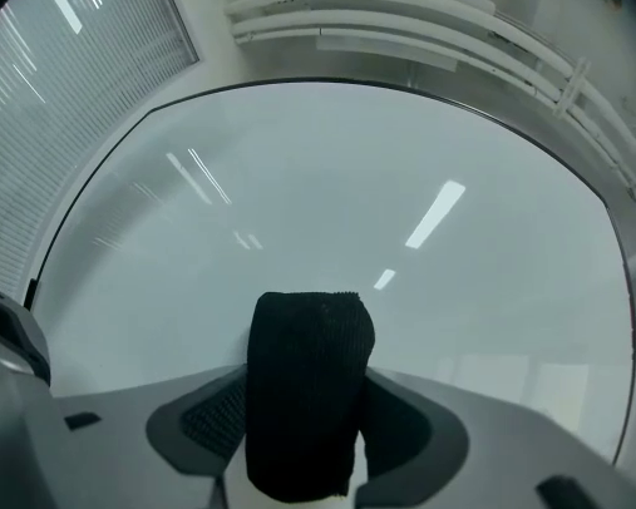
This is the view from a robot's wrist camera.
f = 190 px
[request] Let me know the depth of point [452, 181]. In centimetres, please.
[reply] 67.5 cm
[request] Calculate the distance from point [399, 158] to point [389, 146]. In centimetres, please.
[reply] 7.1 cm
[request] Give me the range from the camera to point [423, 217]. In centimetres, please.
[reply] 63.1 cm
[request] Looking at this photo, what's the depth of point [394, 188] in centimetres?
[reply] 64.8 cm
